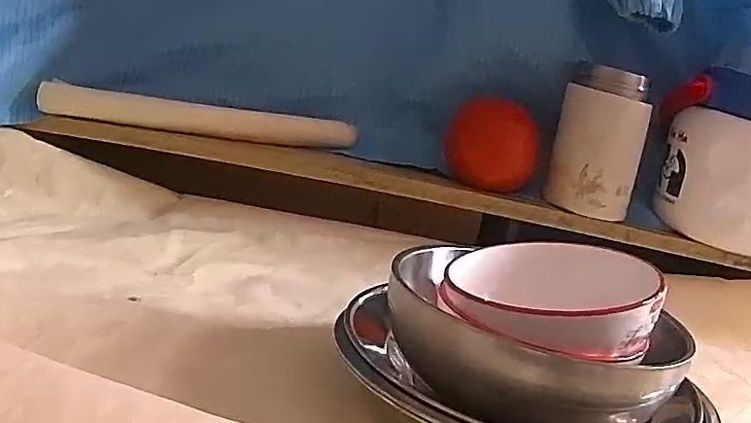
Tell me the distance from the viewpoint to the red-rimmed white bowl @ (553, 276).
approx. 28.7 cm
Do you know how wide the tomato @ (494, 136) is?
approx. 6.8 cm
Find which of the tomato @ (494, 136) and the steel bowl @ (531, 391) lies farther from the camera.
the tomato
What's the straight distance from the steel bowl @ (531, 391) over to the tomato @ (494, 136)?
approx. 29.7 cm
